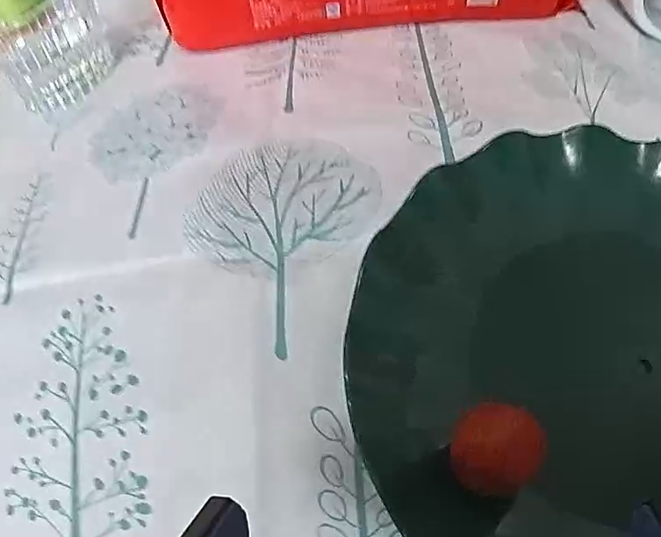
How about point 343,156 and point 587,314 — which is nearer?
point 587,314

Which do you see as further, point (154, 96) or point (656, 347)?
point (154, 96)

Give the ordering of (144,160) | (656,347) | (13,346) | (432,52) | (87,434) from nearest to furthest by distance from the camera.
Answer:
(656,347)
(87,434)
(13,346)
(144,160)
(432,52)

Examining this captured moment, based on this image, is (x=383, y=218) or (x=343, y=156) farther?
(x=343, y=156)

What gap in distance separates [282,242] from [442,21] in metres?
0.21

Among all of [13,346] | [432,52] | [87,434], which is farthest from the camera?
[432,52]

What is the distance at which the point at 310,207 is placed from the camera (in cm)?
26.7

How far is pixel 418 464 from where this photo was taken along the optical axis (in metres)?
0.18

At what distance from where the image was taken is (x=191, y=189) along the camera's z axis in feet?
0.94

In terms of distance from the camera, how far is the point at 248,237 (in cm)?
26.2

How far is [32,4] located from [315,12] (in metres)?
0.27

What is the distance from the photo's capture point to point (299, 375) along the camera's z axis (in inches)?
8.71

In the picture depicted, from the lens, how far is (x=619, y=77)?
30.6cm

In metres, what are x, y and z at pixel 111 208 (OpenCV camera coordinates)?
(-0.124, -0.037, 0.288)

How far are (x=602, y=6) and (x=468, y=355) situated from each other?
327 mm

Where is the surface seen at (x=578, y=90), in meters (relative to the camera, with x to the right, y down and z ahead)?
(0.147, -0.117, 0.299)

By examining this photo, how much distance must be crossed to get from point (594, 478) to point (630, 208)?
0.13m

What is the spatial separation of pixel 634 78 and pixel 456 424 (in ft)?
0.88

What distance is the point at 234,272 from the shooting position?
0.25m

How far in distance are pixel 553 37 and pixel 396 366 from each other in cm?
27.3

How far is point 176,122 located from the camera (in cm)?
31.8

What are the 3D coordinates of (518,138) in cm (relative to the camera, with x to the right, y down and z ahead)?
(8.7, -6.5, 24.3)

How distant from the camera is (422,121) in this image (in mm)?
292
